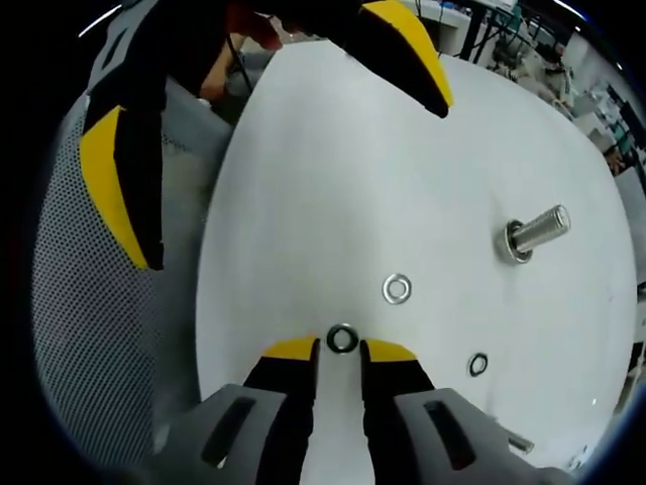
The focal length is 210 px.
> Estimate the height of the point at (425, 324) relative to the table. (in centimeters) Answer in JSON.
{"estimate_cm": 0.0}
